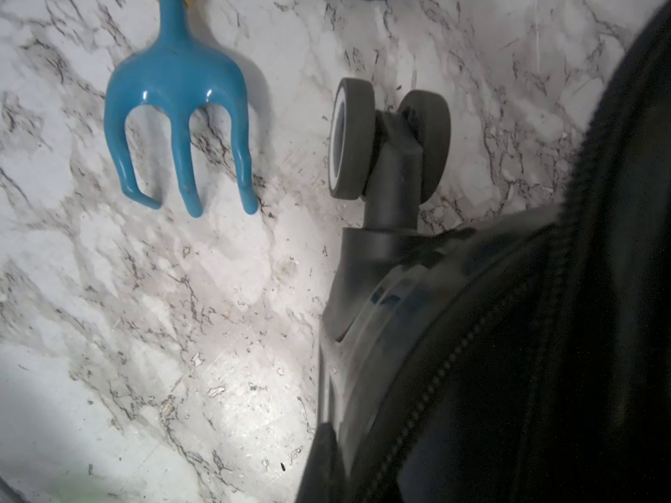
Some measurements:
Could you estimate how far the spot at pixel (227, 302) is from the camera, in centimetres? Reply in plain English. The spot at pixel (227, 302) appears at a camera distance of 19.6 cm.
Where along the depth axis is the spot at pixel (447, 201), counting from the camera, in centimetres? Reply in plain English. The camera is separated from the spot at pixel (447, 201) by 21.3 cm.
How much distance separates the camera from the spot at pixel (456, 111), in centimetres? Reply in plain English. From where the picture was taken, the spot at pixel (456, 111) is about 21.1 cm away.
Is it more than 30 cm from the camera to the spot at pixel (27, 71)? no
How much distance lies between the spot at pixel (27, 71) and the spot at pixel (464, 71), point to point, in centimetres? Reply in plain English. The 3D distance between the spot at pixel (27, 71) and the spot at pixel (464, 71) comes to 26.1 cm.
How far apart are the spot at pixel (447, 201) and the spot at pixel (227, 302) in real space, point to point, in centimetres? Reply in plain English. The straight-line distance between the spot at pixel (447, 201) and the spot at pixel (227, 302) is 15.9 cm.
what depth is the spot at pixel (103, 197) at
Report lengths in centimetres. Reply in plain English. The distance between the camera and the spot at pixel (103, 197) comes out to 18.3 cm.
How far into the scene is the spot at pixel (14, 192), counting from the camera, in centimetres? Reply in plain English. The spot at pixel (14, 192) is at a depth of 17.6 cm.
